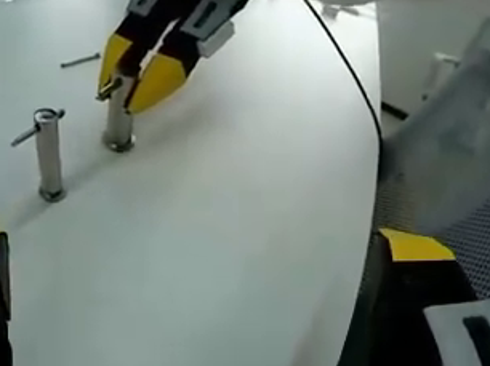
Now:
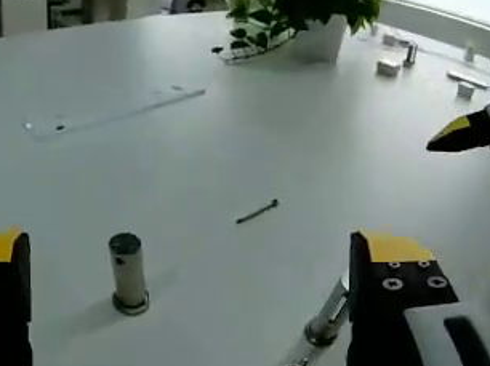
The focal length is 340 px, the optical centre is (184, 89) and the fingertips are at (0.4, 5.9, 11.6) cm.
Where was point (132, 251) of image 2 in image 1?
out of view
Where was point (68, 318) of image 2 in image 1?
out of view
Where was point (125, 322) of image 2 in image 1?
out of view
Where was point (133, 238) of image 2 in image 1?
out of view
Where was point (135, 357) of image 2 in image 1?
out of view
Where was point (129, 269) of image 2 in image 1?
out of view
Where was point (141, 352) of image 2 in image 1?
out of view
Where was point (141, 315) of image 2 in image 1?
out of view
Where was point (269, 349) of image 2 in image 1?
[71, 151]
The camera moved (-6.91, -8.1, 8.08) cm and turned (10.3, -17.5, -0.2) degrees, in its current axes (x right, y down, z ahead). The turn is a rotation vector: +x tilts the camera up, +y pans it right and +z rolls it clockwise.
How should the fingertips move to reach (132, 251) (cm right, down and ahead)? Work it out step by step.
Same point in image 1: out of view, so can't triangulate
Depth by eye ≈ 17.8 cm
Right of the camera ≈ -3.0 cm
Down from the camera ≈ 9.4 cm
From the fingertips = (right, down, depth) - fingertips = (-3.0, 9.4, 17.8) - (0.4, 5.9, 11.6) = (-3.4, 3.5, 6.2) cm
Between the fingers? no
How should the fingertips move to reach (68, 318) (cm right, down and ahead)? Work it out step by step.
Same point in image 1: out of view, so can't triangulate
Depth by eye ≈ 18.3 cm
Right of the camera ≈ -7.9 cm
Down from the camera ≈ 15.7 cm
From the fingertips = (right, down, depth) - fingertips = (-7.9, 15.7, 18.3) - (0.4, 5.9, 11.6) = (-8.3, 9.8, 6.7) cm
Between the fingers? no
